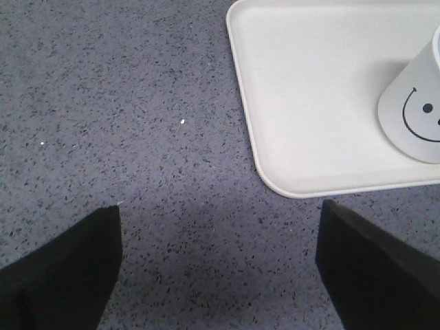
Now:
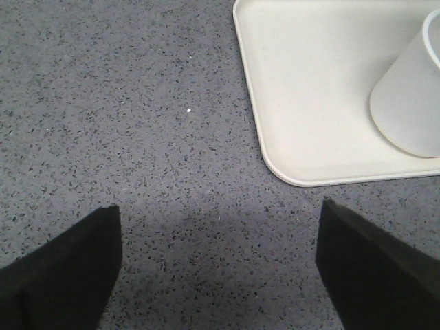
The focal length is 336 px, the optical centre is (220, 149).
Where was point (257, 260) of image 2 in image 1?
[251, 271]
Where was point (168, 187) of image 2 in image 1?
[162, 200]
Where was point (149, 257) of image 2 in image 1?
[145, 270]
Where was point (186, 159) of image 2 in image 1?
[180, 172]
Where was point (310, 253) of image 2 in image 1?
[303, 264]
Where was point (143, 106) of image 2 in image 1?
[137, 118]
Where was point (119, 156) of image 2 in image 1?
[114, 169]
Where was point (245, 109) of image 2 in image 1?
[239, 120]
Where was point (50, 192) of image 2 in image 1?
[46, 207]
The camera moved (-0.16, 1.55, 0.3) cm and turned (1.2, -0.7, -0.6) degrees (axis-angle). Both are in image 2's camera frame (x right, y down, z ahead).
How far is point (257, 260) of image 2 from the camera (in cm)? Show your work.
In image 1: (251, 271)
Lens distortion: small
With the camera's turn undone = (251, 271) rotated by (-1.2, 0.7, 0.6) degrees = (254, 280)
Shift in y = 280 - 260 = 20 px
Pixels from centre = 280 - 149 = 131 px
Depth = (focal length * move down - pixels from centre * move ahead) / shift = (336 * 1.55 - 131 * 0.3) / 20 = (520.8 - 39.3) / 20 = 481.5 / 20 = 24.1 cm
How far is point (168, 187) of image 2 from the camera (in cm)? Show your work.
In image 1: (162, 200)
Lens distortion: small
With the camera's turn undone = (162, 200) rotated by (-1.2, 0.7, 0.6) degrees = (165, 207)
Shift in y = 207 - 187 = 20 px
Pixels from centre = 207 - 149 = 58 px
Depth = (focal length * move down - pixels from centre * move ahead) / shift = (336 * 1.55 - 58 * 0.3) / 20 = (520.8 - 17.4) / 20 = 503.4 / 20 = 25.2 cm
